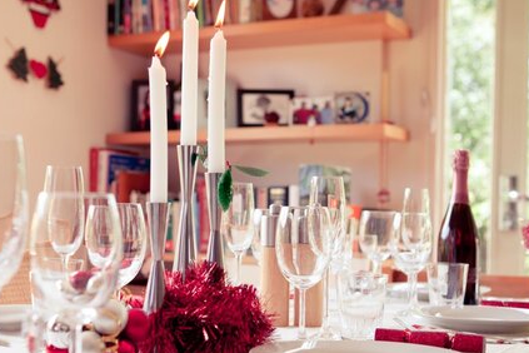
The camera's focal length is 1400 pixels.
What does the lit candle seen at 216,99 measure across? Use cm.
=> 2
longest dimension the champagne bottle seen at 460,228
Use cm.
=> 27
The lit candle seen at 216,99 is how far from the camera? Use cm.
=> 180
